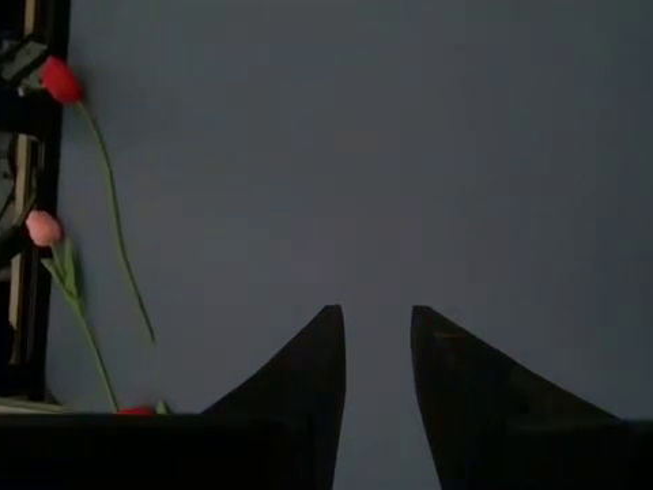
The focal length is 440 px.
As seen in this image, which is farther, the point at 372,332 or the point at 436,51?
the point at 372,332

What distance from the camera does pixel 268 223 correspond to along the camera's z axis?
0.31 meters

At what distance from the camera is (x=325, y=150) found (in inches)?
10.61

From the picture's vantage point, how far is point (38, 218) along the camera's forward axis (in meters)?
0.54

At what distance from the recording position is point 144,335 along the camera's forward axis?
0.43 m

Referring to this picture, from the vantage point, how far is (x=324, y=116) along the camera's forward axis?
0.27 metres

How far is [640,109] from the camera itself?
0.16m

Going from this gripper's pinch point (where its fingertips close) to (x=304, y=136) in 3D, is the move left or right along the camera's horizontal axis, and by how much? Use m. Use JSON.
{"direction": "left", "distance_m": 0.028}

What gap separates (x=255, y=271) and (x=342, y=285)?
80 mm

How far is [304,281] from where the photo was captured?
0.933ft

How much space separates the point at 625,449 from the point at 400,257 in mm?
200

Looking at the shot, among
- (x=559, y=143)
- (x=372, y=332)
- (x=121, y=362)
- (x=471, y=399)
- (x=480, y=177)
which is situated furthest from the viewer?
(x=121, y=362)

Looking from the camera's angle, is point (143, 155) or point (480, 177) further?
point (143, 155)

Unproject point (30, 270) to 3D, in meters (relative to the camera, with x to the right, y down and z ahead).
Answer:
(-0.405, 0.035, 0.611)

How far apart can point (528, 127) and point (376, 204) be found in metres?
0.09

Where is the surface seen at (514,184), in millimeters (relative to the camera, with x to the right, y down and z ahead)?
(84, -27, 195)

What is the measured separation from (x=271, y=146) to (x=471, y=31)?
146 mm

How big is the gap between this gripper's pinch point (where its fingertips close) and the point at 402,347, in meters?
0.14

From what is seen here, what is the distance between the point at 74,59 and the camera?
524 mm

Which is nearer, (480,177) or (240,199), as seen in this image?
(480,177)

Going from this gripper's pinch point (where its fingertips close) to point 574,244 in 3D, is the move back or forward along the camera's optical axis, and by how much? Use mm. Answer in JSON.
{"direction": "forward", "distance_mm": 71}

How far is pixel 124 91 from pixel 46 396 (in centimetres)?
43.9

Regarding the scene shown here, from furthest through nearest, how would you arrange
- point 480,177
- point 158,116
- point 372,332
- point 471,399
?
point 158,116, point 372,332, point 480,177, point 471,399

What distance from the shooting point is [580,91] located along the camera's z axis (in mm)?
177

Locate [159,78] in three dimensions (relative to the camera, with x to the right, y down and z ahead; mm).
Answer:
(-148, -149, 397)

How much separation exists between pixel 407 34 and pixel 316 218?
0.12 metres

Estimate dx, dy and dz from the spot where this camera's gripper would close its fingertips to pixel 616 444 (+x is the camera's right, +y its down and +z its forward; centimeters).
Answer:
(1.2, -0.1, -7.0)
